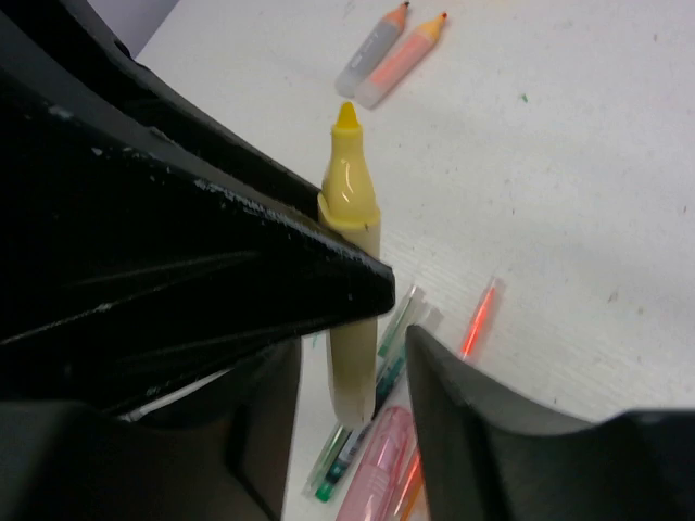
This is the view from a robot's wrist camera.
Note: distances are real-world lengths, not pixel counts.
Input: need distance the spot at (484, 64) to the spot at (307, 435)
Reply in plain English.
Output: Around 0.309 metres.
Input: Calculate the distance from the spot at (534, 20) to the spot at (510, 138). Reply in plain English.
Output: About 0.108 metres.
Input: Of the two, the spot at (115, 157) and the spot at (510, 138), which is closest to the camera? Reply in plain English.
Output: The spot at (115, 157) is in front.
